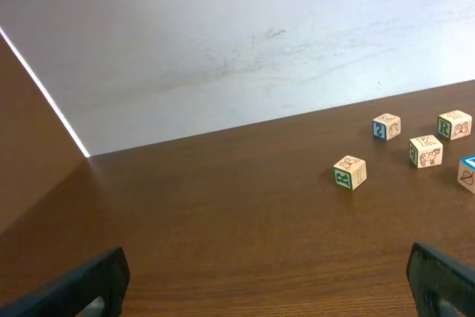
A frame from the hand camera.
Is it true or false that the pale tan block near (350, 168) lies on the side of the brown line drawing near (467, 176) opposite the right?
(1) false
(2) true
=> 2
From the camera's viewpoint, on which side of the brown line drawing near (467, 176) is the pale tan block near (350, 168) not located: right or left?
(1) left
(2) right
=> 2
